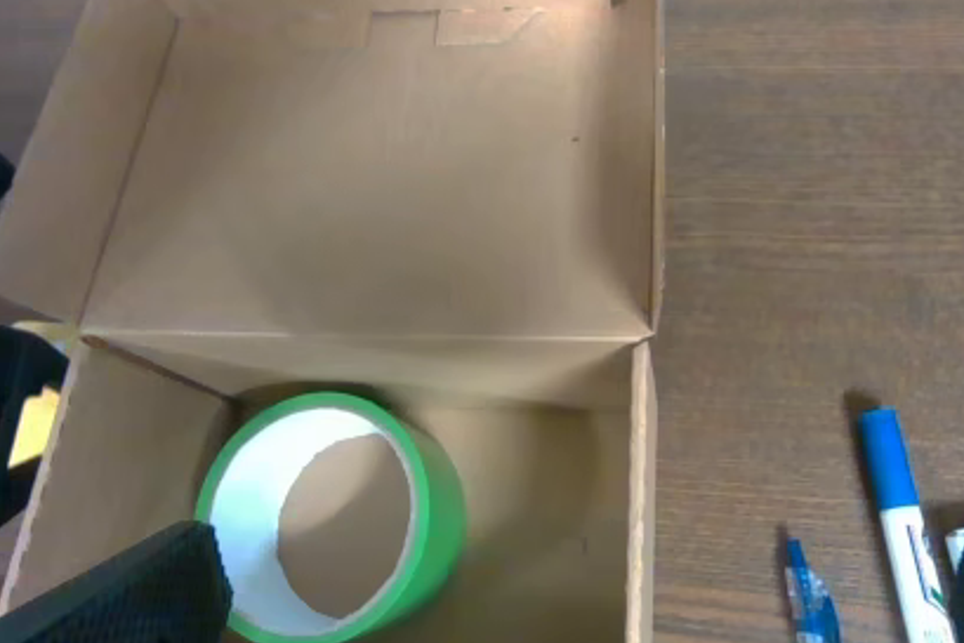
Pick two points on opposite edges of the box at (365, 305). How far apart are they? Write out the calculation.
Real size ≈ 19.9 cm
Edges: (24, 305), (658, 305)
Apparent size = 658 − 24 = 634 px
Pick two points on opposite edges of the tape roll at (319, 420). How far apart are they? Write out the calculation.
Real size ≈ 8.8 cm
Edges: (297, 396), (367, 631)
Apparent size = √((367 − 297)² + (631 − 396)²) = 245 px
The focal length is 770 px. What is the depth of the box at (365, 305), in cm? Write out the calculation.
Distance = focal length × real size / apparent size = 770 × 19.9 / 634 = 24.2 cm
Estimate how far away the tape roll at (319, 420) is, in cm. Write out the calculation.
Distance = focal length × real size / apparent size = 770 × 8.8 / 245 = 27.7 cm
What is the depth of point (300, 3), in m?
0.284
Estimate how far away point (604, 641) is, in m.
0.295
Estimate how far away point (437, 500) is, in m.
0.283
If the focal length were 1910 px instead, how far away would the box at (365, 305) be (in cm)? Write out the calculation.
Distance = focal length × real size / apparent size = 1910 × 19.9 / 634 = 60.0 cm
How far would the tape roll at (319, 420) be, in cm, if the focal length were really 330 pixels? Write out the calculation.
Distance = focal length × real size / apparent size = 330 × 8.8 / 245 = 11.9 cm
